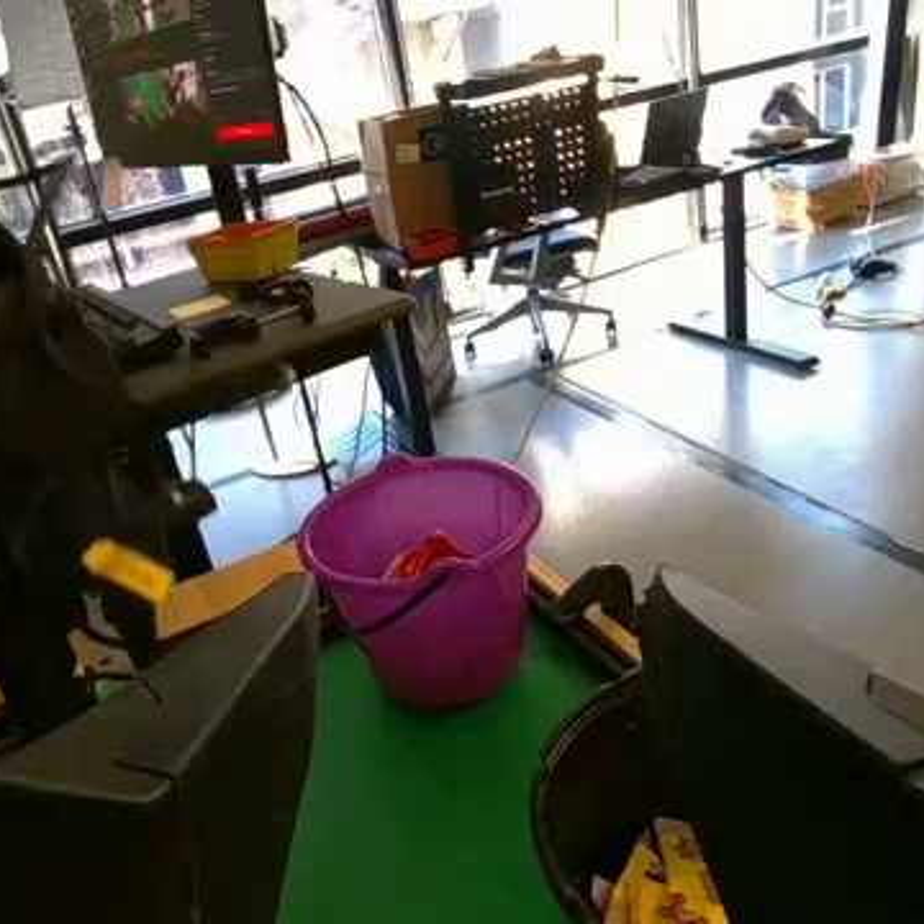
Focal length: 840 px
sideways alignment to the purple bucket seen at (422,578):
left: 0.005 m
the purple bucket seen at (422,578) camera range:
0.496 m
